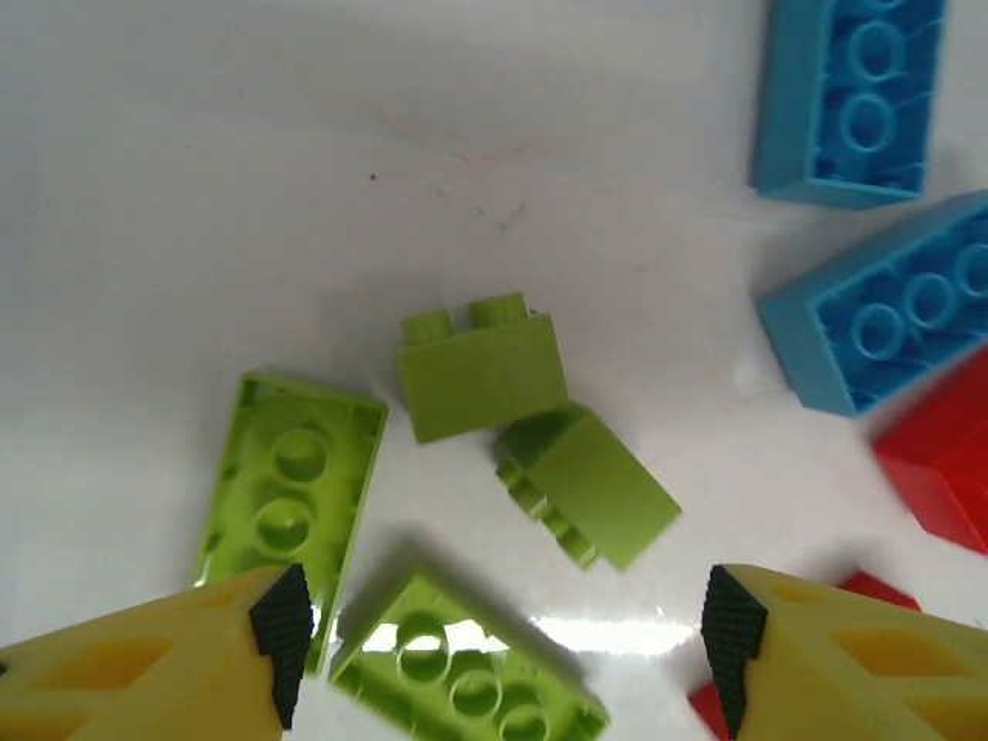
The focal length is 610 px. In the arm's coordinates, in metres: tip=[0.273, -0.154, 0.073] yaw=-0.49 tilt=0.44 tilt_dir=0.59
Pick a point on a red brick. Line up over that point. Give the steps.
Red brick: at (942, 456)
Going straight down, the gripper lands at: (453, 495)
Offset right in the image ~ 0.119 m
Offset up in the image ~ 0.008 m
Image right, in the arm's axes = (cos(yaw), sin(yaw)) = (cos(-0.49), sin(-0.49)) = (0.882, -0.471)
Image up, in the arm's axes = (-sin(yaw), cos(yaw)) = (0.471, 0.882)
Move = offset right * image right + offset up * image up = 0.119 * (0.882, -0.471) + 0.008 * (0.471, 0.882) = (0.109, -0.049) m
Target = tip + move = (0.273, -0.154) + (0.109, -0.049) = (0.382, -0.203) m
Length of the move = sqrt(0.109**2 + (-0.049)**2) = 0.120 m
Lined up before the move (within 0.02 m)? 0.120 >= 0.02, so no
